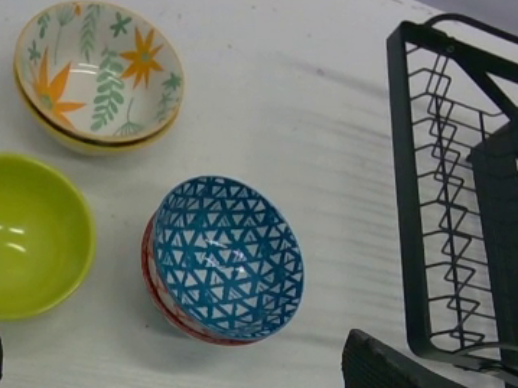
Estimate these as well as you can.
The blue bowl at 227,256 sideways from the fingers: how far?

right by 33 millimeters

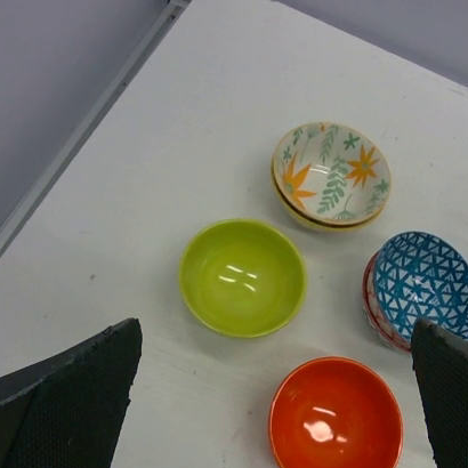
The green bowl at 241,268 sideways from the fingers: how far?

left by 42 millimeters

